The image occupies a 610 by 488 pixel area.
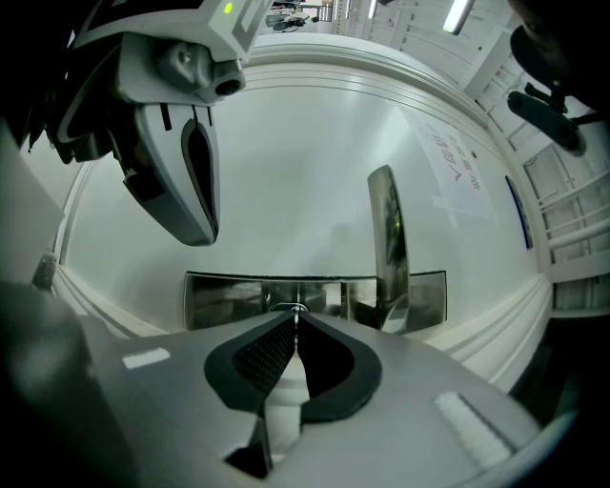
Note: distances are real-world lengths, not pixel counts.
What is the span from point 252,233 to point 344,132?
219mm

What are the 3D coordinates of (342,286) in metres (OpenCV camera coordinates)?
(0.039, 0.046, 0.139)

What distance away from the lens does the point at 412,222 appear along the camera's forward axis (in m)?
0.167

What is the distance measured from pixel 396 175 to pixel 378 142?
0.237ft

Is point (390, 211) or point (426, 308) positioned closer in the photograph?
point (390, 211)

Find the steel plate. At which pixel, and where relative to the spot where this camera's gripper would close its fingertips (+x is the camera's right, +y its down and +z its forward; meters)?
(229,294), offset (-0.072, 0.004, 0.030)

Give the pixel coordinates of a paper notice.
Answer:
[455, 163]

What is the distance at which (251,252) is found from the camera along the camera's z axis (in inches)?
6.18

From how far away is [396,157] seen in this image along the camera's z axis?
193 mm

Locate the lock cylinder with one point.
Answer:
[291, 308]

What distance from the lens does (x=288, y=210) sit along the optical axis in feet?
0.554

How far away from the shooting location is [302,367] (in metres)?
0.110

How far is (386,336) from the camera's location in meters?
0.068

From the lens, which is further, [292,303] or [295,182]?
[295,182]

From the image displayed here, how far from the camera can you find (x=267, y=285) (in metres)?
0.140

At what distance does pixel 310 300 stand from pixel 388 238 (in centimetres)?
9.1

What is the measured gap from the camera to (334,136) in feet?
0.656

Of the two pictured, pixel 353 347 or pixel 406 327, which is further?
pixel 406 327

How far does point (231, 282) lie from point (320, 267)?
98mm

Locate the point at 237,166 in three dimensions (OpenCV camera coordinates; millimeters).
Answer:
(-96, -109, 185)
